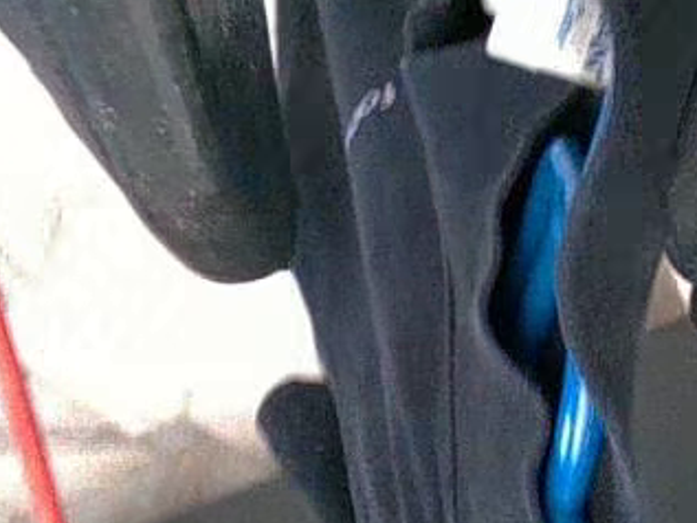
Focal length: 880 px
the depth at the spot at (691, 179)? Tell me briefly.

The camera is 8.8 cm from the spot at (691, 179).

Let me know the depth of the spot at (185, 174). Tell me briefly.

The camera is 7.6 cm from the spot at (185, 174).

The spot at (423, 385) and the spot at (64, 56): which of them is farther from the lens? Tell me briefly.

That would be the spot at (423, 385).

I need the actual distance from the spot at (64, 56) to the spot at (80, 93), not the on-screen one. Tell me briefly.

The distance is about 0.4 cm.

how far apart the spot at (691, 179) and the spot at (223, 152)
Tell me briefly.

The distance is about 4.7 cm.

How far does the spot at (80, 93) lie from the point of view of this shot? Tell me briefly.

Close to 7.0 cm.

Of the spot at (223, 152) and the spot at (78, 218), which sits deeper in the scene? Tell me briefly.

It would be the spot at (78, 218).

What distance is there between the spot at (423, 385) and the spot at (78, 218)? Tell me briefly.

approx 93.3 cm

